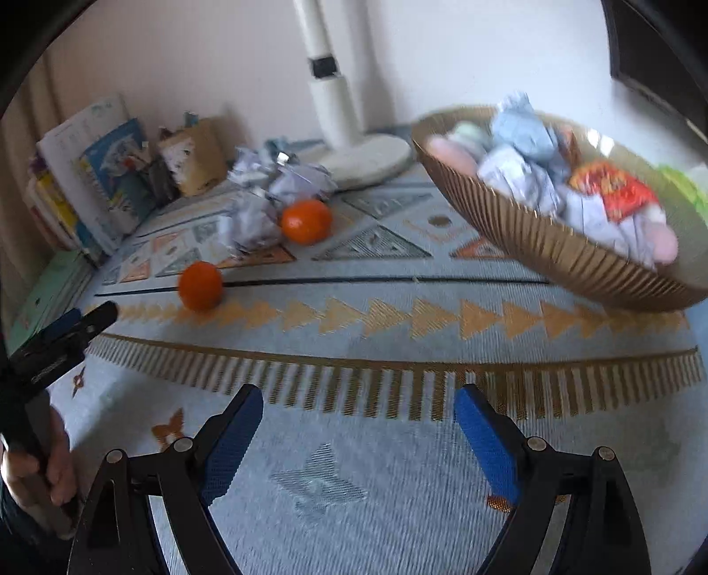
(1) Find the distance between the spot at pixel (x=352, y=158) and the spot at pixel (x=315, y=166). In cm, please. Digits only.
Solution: 7.8
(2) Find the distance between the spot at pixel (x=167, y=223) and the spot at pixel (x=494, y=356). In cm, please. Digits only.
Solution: 45.4
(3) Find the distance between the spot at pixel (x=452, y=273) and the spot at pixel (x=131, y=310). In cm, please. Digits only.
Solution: 30.6
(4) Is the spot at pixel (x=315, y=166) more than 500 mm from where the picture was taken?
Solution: no
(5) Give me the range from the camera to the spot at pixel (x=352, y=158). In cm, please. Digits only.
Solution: 27.4
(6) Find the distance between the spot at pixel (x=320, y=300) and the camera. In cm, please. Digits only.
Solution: 17.2
